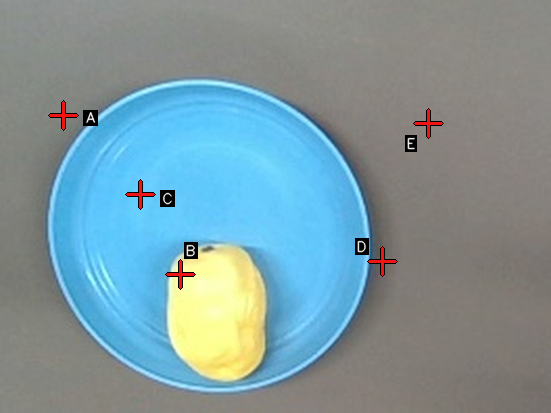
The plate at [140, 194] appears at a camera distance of 53.2 cm.
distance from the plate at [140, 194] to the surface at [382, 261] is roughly 15.9 cm
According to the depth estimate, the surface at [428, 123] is 50.1 cm from the camera.
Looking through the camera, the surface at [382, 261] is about 52.0 cm away.
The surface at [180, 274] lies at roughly 49.8 cm from the camera.
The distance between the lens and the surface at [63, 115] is 53.6 cm.
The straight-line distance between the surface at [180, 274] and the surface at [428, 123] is 17.7 cm.
